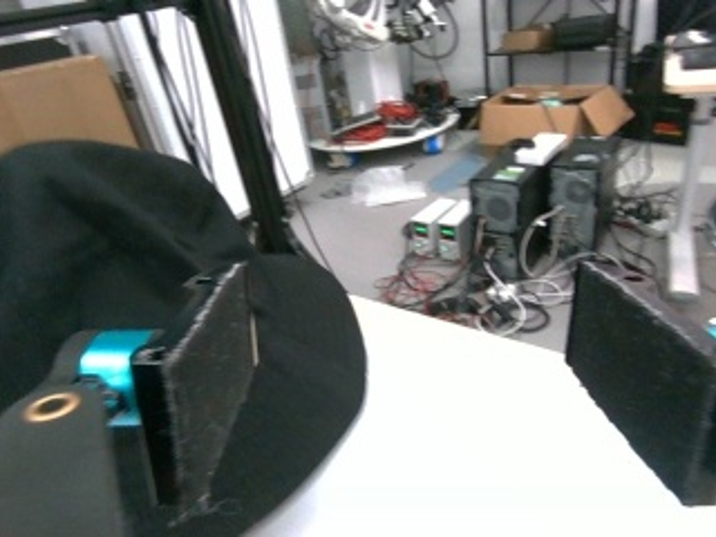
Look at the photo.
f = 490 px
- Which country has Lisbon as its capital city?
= Lisbon is the capital city of Portugal.
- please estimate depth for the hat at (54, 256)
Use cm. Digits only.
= 23.6
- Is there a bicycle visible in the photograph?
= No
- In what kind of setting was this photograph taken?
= A cluttered laboratory or workshop
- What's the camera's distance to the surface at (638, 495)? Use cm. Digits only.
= 30.0
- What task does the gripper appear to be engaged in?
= Handling a black hat
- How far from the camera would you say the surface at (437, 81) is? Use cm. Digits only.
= 315.0
